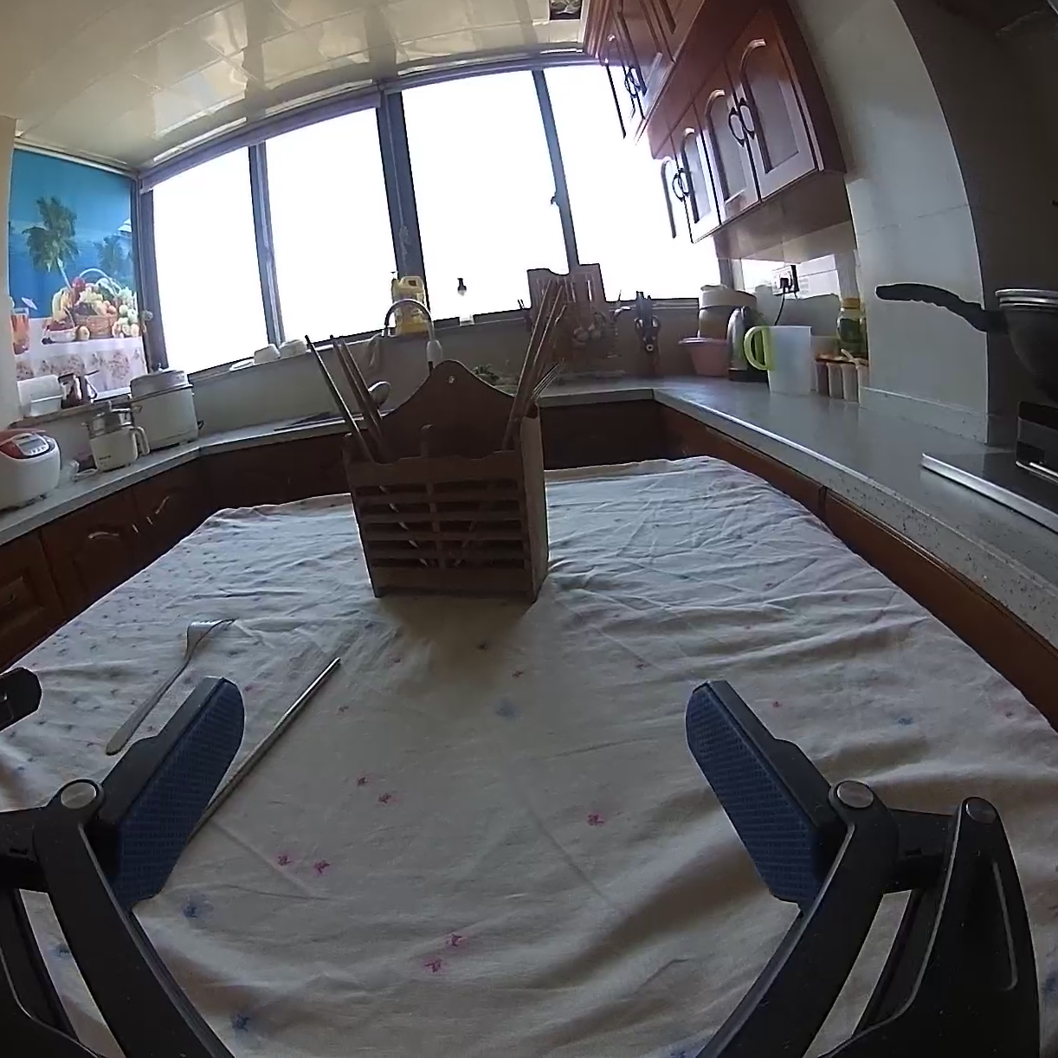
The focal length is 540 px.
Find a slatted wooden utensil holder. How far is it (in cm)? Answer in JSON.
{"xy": [452, 516], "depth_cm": 40.5}
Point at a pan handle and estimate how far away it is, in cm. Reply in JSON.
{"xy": [885, 290], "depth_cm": 46.9}
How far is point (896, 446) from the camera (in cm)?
49.3
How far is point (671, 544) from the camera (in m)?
0.466
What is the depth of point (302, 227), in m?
2.056
